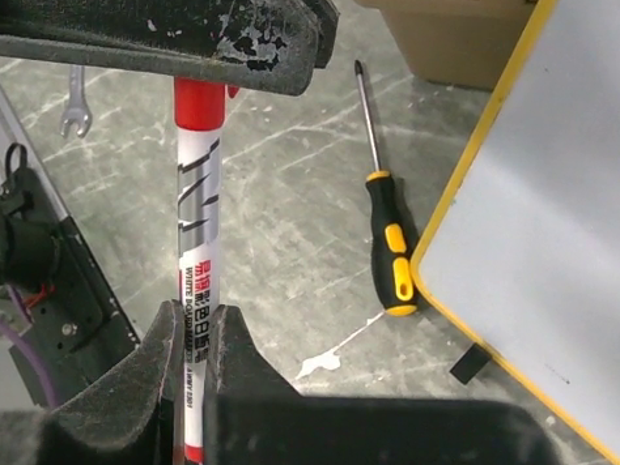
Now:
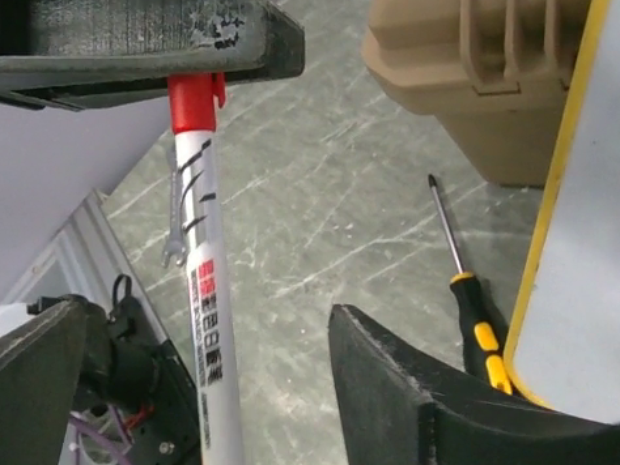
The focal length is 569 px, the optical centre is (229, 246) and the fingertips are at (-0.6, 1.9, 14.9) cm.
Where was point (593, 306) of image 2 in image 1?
[507, 229]
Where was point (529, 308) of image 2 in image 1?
[443, 222]
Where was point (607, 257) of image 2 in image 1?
[532, 186]
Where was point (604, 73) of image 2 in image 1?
out of view
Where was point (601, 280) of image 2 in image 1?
[520, 206]
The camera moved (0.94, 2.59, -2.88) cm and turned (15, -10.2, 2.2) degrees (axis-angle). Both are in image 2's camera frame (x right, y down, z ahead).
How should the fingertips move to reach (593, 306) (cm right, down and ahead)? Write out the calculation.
Match in image 1: (507, 229)
Lens distortion: small
With the camera's turn undone = (507, 229) rotated by (-15, 10.2, -2.2) degrees = (658, 373)
Disparity in y = 373 − 306 = 67 px
Pixels from centre = 373 − 246 = 127 px
Depth = (focal length × move down − pixels from centre × move ahead) ÷ disparity = (569 × 2.59 − 127 × (-2.88)) ÷ 67 = (1473.71 − (-365.76)) ÷ 67 = 1839.47 ÷ 67 = 27.5 cm
Right of the camera ≈ 17.8 cm
Down from the camera ≈ 2.9 cm
Offset = (right, down, depth) − fingertips = (17.8, 2.9, 27.5) − (-0.6, 1.9, 14.9) = (18.4, 1.0, 12.6) cm
Would closing now pinch that exact spot? no
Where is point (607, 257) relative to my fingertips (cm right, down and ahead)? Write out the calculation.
Match in image 1: (532, 186)
Lens distortion: small
With the camera's turn undone = (532, 186) rotated by (-15, 10.2, -2.2) degrees = (679, 323)
Disparity in x = 679 − 607 = 72 px
Pixels from centre = 679 − 229 = 450 px
Depth = (focal length × move right − pixels from centre × move ahead) ÷ disparity = (569 × 0.94 − 450 × (-2.88)) ÷ 72 = (534.86 − (-1296)) ÷ 72 = 1830.86 ÷ 72 = 25.4 cm
Right of the camera ≈ 17.1 cm
Down from the camera ≈ 0.5 cm
Offset = (right, down, depth) − fingertips = (17.1, 0.5, 25.4) − (-0.6, 1.9, 14.9) = (17.7, -1.4, 10.5) cm
Would closing now pinch that exact spot? no
